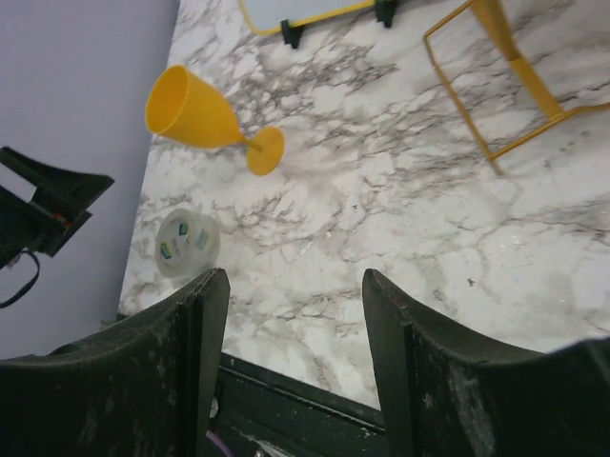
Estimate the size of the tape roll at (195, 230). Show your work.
Real span ≈ 9.9 cm
Opposite edges: (187, 209), (187, 275)
Apparent span = 275 − 209 = 66 px
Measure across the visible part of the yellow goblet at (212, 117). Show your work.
Real span ≈ 18.3 cm
Opposite edges: (150, 92), (283, 146)
Apparent span = √((283 − 150)² + (146 − 92)²) = 144 px
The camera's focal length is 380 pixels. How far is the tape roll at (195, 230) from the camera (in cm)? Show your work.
Depth = focal length × real span / apparent span = 380 × 9.9 / 66 = 57.0 cm
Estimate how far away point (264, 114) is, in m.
0.57
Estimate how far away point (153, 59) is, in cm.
82.8
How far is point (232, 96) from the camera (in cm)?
62.8
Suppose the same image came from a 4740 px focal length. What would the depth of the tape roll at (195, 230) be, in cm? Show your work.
Depth = focal length × real span / apparent span = 4740 × 9.9 / 66 = 711.0 cm
